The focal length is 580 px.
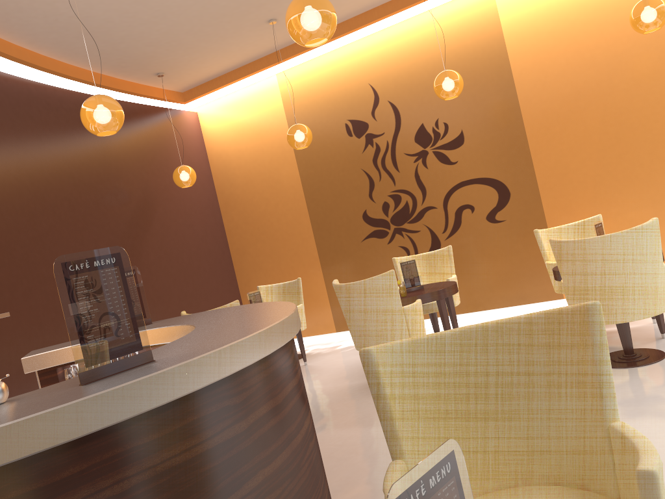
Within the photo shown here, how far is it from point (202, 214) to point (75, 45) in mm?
3070

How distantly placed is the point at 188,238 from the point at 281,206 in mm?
1405

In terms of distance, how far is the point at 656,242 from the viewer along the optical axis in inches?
157

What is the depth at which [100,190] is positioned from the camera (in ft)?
22.5

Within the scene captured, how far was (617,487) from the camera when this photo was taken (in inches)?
64.5

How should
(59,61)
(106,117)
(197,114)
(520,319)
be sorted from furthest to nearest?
1. (197,114)
2. (59,61)
3. (106,117)
4. (520,319)

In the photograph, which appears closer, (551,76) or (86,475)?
(86,475)

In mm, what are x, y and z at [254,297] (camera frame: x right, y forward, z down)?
(-927, 6824, 566)

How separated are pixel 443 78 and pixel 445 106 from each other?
1.50 m

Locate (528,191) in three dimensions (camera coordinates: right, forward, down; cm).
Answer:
(232, 679, -68)

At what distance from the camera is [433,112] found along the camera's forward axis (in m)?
7.20

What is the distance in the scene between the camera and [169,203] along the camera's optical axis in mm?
7951

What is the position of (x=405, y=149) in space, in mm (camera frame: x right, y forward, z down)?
(942, 7429, -1286)

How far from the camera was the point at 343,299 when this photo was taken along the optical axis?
203 inches

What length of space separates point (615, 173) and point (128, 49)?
5.59 m

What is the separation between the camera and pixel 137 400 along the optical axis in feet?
5.46

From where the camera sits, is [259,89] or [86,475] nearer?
[86,475]

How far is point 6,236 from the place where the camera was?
17.6ft

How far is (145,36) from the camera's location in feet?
20.5

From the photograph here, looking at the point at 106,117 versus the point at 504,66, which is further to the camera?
the point at 504,66

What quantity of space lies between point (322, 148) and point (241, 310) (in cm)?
505

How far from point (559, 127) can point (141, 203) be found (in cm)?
520

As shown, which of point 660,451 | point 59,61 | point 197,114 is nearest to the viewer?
point 660,451
